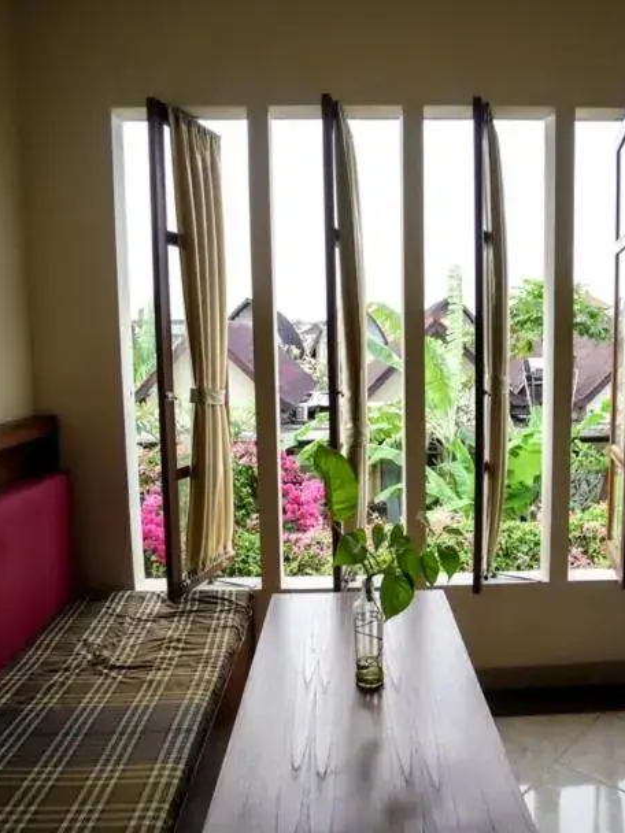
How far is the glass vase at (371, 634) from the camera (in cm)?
142.3
